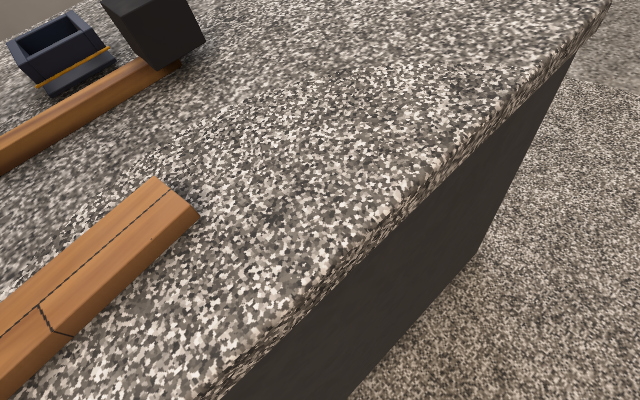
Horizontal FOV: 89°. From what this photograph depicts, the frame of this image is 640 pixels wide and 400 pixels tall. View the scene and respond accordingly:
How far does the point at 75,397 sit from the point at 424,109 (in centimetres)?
42.4

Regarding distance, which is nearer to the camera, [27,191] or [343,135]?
[343,135]

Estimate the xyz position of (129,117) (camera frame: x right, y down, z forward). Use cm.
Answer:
(-27.5, -11.9, 46.8)

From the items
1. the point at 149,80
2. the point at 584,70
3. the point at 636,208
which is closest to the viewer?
the point at 149,80

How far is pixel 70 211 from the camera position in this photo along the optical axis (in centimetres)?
38.0

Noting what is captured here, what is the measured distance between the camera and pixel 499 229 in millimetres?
1087

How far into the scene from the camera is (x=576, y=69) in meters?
1.437

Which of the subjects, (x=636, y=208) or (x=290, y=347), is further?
(x=636, y=208)

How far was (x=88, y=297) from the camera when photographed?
0.282 metres

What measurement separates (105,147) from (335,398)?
2.309ft

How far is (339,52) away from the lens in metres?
0.465

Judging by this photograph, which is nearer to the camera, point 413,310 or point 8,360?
point 8,360

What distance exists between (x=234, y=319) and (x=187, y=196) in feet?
0.513

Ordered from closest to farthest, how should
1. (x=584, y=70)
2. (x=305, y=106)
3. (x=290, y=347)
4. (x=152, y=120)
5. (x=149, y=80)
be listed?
(x=290, y=347)
(x=305, y=106)
(x=152, y=120)
(x=149, y=80)
(x=584, y=70)

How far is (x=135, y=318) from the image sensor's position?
288 millimetres

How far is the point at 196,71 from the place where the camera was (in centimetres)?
50.6

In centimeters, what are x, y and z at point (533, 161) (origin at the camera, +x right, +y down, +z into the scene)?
(79.9, -14.4, 121.2)

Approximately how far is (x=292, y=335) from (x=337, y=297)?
6.5 cm

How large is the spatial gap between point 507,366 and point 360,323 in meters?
0.618

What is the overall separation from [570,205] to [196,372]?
126.3 cm

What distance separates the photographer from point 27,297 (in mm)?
293

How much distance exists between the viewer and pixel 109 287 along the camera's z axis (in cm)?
29.2

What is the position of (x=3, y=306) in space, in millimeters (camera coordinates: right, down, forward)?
(-285, 96, 292)
